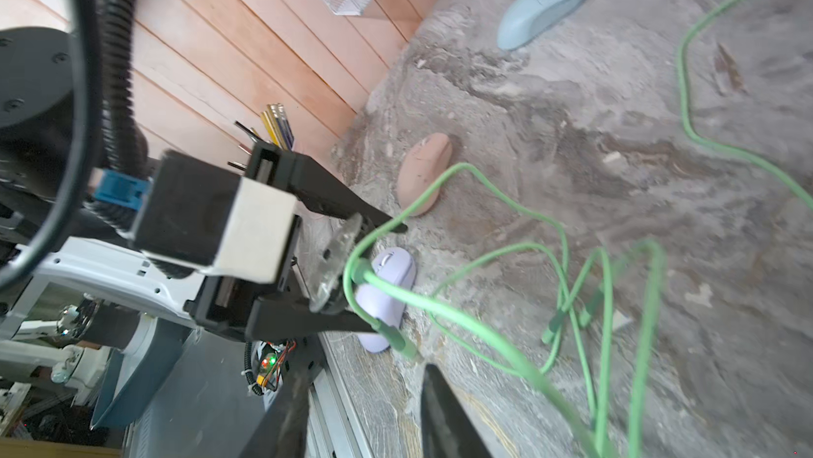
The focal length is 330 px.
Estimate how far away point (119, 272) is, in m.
0.383
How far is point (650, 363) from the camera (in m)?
0.209
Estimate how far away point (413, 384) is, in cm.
31.7
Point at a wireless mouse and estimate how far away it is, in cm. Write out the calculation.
Position in the image: (426, 160)
Endpoints: (396, 192), (448, 138)
Apparent size = sqrt((448 - 396)^2 + (192 - 138)^2) = 75 px
Real size: about 9.2 cm
Depth = focal length * real size / apparent size = 330 * 9.2 / 75 = 40.5 cm
